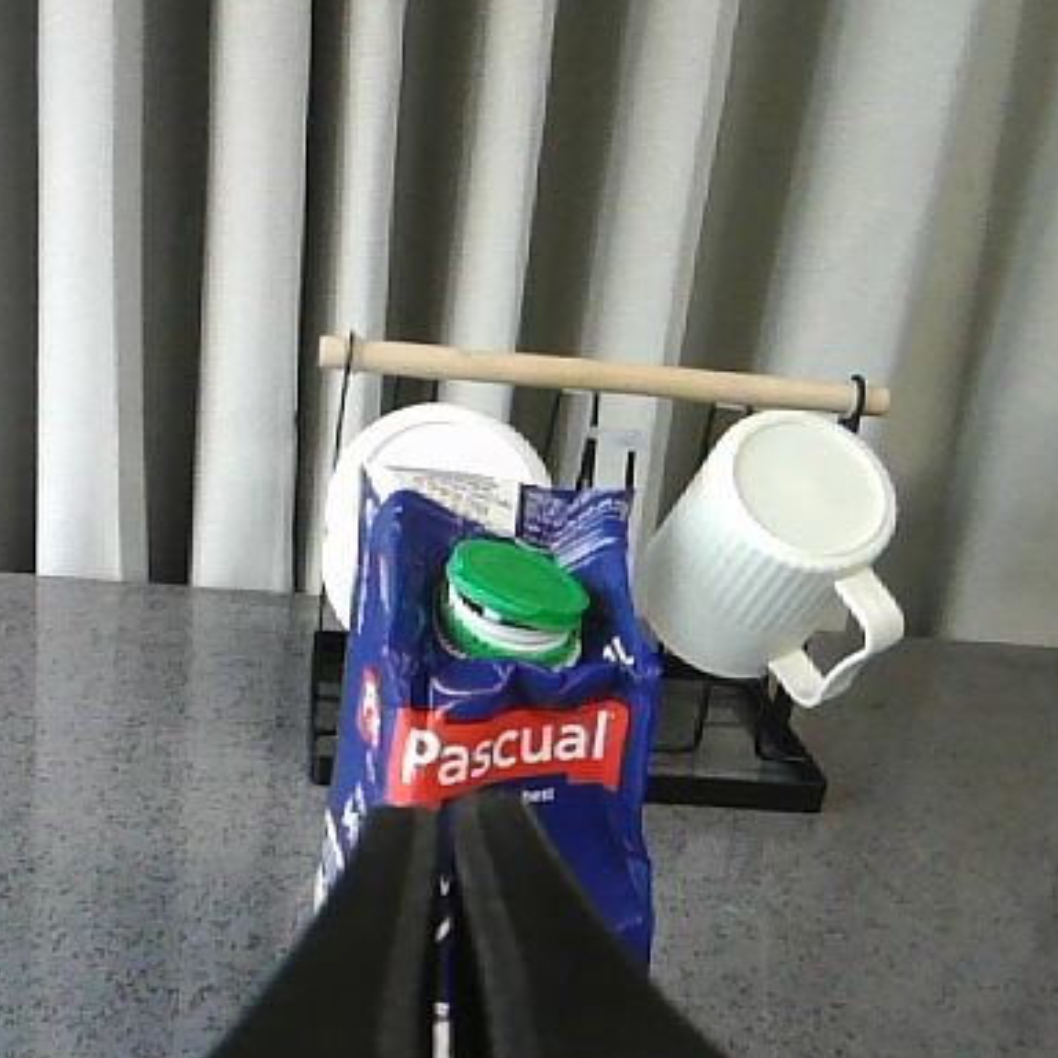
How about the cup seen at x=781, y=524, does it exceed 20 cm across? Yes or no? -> No.
